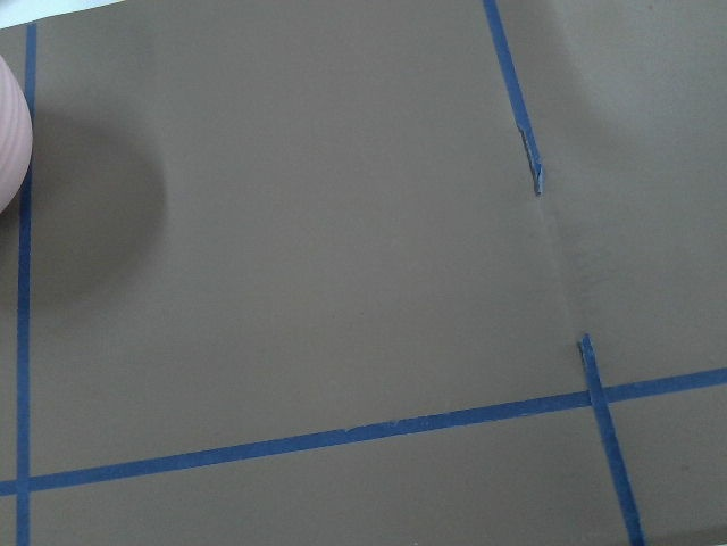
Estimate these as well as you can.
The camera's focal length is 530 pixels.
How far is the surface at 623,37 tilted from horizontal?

Approx. 0°

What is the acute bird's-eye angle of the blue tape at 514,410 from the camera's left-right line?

Approx. 9°

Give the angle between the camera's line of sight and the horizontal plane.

Approx. 74°

